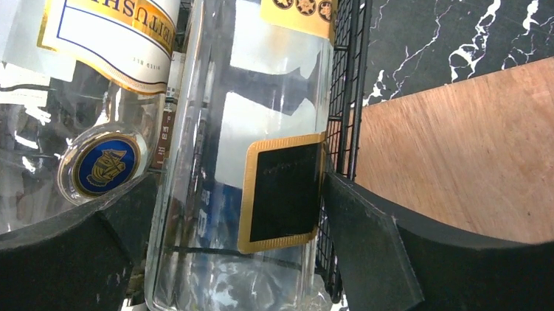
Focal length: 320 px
Want the wine bottle at 48,116 closer to the image centre? Push it from which side, right or left?
(A) right
(B) left
B
Suppose the arm on whichever side of the frame is closer handles the wine bottle at 48,116. Is that the right-side arm?
(A) yes
(B) no
B
Sharing only one half of the picture, right or left, which half would mostly leave out the wooden board at 456,155?
(A) right
(B) left
B
